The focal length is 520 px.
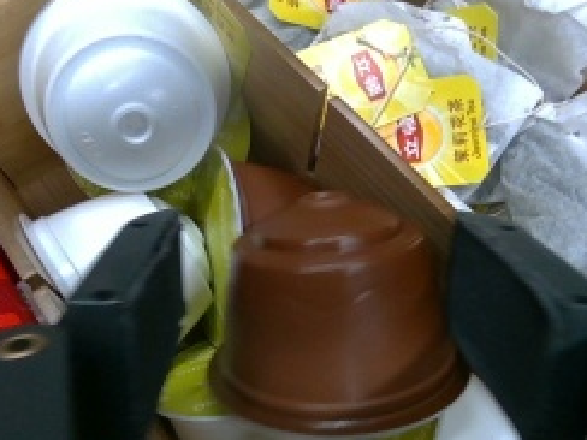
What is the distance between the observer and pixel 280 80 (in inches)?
4.93

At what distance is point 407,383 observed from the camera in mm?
81

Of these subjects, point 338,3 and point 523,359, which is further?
point 338,3

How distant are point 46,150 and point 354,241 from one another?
0.12 m

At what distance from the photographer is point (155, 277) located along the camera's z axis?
0.08 meters

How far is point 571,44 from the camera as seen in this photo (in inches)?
5.16

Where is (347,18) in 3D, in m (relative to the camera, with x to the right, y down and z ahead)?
(0.014, -0.054, 0.140)

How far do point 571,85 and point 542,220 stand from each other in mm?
42

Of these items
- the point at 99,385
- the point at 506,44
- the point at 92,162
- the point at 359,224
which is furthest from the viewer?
the point at 506,44

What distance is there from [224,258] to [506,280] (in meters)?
0.06

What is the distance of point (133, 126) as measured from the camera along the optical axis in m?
0.11

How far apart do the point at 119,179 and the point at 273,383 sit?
0.06 metres

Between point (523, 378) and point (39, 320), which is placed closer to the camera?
point (523, 378)

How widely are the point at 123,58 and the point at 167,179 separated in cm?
2.9

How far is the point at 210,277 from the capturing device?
0.12 metres

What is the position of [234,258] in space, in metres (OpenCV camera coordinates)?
(-0.010, 0.007, 0.089)

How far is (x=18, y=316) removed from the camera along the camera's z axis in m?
0.09

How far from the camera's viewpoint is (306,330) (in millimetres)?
81

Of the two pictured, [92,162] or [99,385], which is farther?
[92,162]

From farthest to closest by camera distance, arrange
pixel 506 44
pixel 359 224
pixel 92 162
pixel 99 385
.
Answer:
pixel 506 44 → pixel 92 162 → pixel 359 224 → pixel 99 385

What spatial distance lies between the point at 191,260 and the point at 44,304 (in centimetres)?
3.5

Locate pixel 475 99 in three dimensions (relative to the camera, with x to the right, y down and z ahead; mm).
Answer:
(45, -30, 133)

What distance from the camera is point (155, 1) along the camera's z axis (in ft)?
0.40
